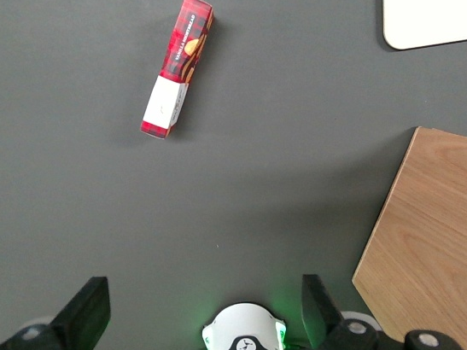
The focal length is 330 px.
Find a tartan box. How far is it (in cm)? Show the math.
Pixel: (188, 37)
Opposite edges: (153, 135), (201, 0)
Apparent size = √((201 − 153)² + (135 − 0)²) = 143 px
Physical size ≈ 20.6 cm
Depth = focal length × physical size / apparent size = 330 × 20.6 / 143 = 47.5 cm
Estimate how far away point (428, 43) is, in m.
0.578
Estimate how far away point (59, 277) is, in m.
0.692
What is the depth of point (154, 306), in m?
0.719
